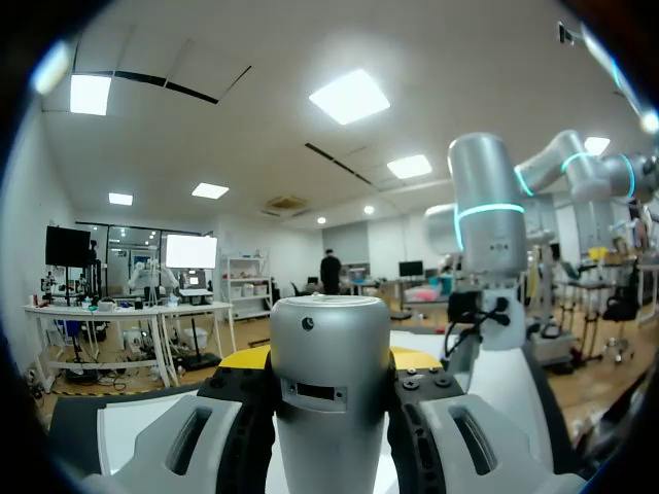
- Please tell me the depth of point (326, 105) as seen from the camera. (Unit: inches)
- 69.1 in
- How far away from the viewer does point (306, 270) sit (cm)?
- 637.1 cm
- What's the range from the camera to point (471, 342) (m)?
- 0.207 m
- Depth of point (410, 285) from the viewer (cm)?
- 496.7 cm
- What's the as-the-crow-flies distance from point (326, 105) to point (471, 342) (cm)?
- 220.2 cm
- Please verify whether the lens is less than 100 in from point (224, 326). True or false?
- False
